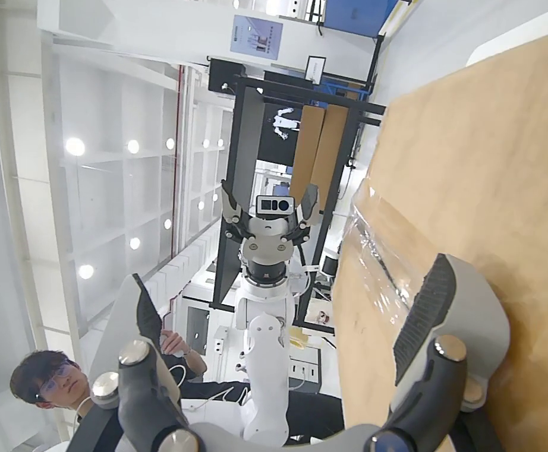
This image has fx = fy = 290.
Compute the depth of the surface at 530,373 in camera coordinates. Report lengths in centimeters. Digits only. 6.4
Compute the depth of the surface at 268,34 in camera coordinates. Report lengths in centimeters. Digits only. 360.1
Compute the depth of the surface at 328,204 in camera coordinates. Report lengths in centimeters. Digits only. 86.4
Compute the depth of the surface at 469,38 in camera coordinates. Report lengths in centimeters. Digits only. 147.7
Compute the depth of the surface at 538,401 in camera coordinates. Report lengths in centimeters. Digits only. 6.0
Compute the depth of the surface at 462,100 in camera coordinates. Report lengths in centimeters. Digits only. 13.7
